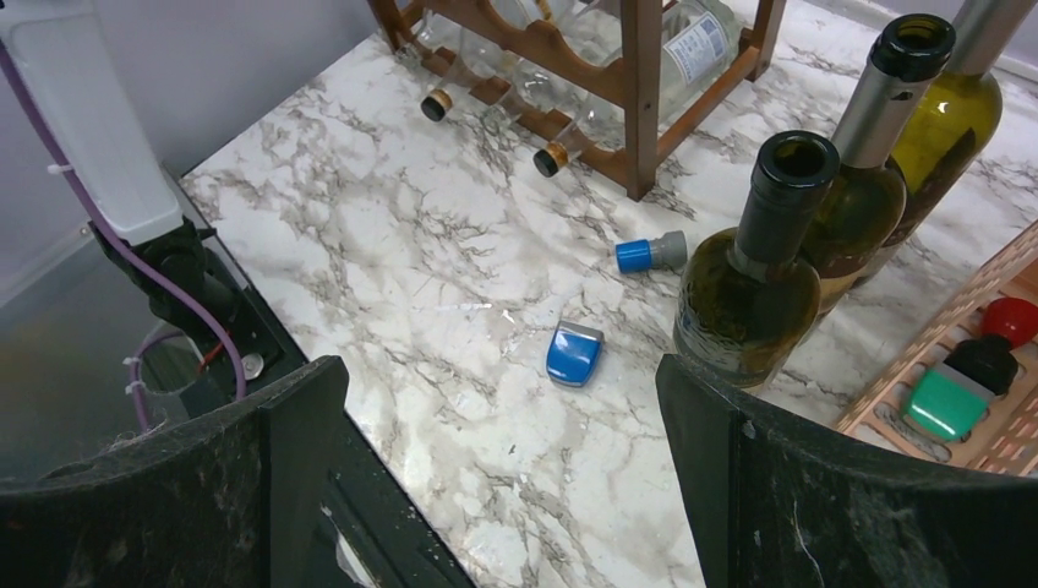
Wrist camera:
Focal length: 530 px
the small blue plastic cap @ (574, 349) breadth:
4.2 centimetres
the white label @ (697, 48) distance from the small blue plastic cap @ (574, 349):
32.8 centimetres
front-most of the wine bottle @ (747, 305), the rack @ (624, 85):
The wine bottle
